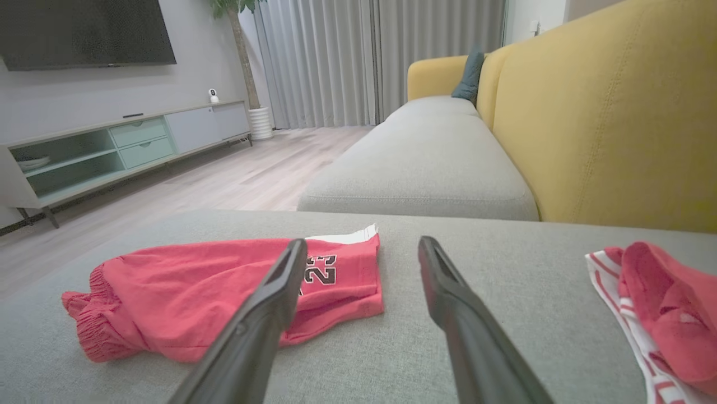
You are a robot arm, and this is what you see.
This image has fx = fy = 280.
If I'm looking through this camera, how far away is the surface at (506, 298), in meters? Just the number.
0.25
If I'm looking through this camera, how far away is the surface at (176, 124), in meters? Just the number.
2.22
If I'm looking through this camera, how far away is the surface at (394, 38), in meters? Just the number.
3.24
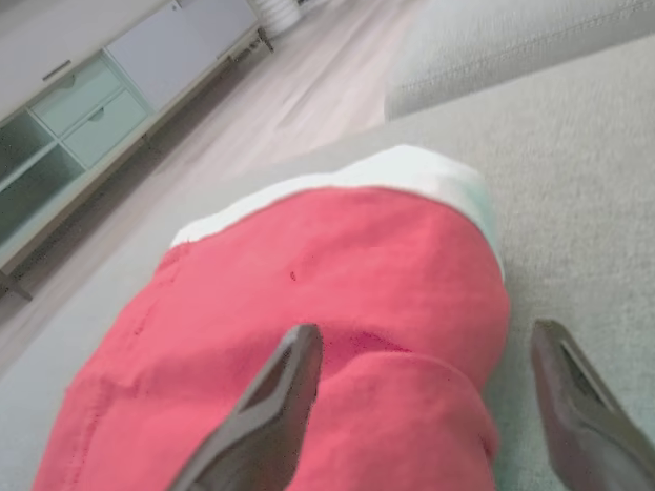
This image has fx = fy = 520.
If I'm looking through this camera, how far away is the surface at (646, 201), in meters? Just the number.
0.17
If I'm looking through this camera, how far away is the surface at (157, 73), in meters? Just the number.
2.55
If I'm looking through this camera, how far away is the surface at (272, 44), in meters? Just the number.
3.35
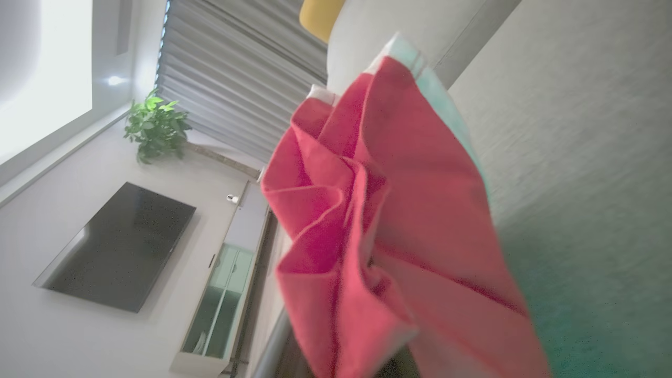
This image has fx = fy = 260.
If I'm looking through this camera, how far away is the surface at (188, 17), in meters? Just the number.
2.95
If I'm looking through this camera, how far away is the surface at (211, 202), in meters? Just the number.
3.05
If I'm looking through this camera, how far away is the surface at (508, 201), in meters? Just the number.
0.16
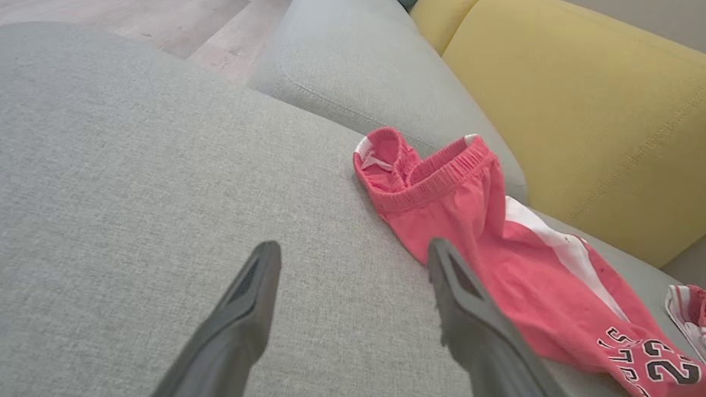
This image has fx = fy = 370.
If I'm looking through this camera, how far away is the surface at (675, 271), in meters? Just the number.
0.76
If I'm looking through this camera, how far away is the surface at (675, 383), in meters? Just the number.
0.23
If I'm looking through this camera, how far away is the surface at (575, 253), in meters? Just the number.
0.32
